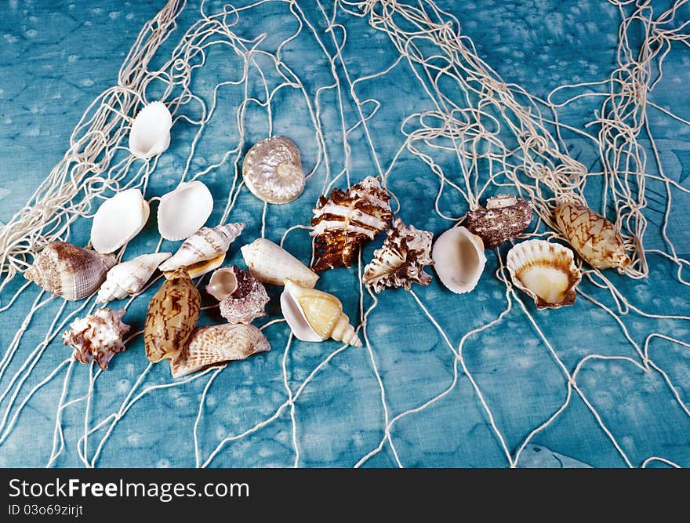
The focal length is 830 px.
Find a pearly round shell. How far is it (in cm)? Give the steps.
Location: (274, 170)
Edge pixels: (263, 139), (285, 202)
Apparent size = √((285 − 263)² + (202 − 139)²) = 67 px
Actual size ≈ 4.4 cm
Depth = focal length × actual size / apparent size = 830 × 4.4 / 67 = 54.5 cm
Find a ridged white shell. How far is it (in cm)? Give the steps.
Location: (459, 259)
Edge pixels: (455, 226), (462, 293)
Apparent size = √((462 − 455)² + (293 − 226)²) = 67 px
Actual size ≈ 4.2 cm
Depth = focal length × actual size / apparent size = 830 × 4.2 / 67 = 52.0 cm
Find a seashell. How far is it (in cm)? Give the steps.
Location: (218, 347)
Edge pixels: (170, 362), (263, 334)
Apparent size = √((263 − 170)² + (362 − 334)²) = 97 px
Actual size ≈ 5.6 cm
Depth = focal length × actual size / apparent size = 830 × 5.6 / 97 = 47.9 cm
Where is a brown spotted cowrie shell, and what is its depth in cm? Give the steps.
Location: (171, 316)
Edge pixels: (154, 362), (186, 270)
Apparent size = √((186 − 154)² + (362 − 270)²) = 97 px
Actual size ≈ 5.6 cm
Depth = focal length × actual size / apparent size = 830 × 5.6 / 97 = 47.9 cm
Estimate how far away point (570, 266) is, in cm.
51.0
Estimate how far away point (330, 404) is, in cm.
48.3
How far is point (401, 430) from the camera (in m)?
0.48
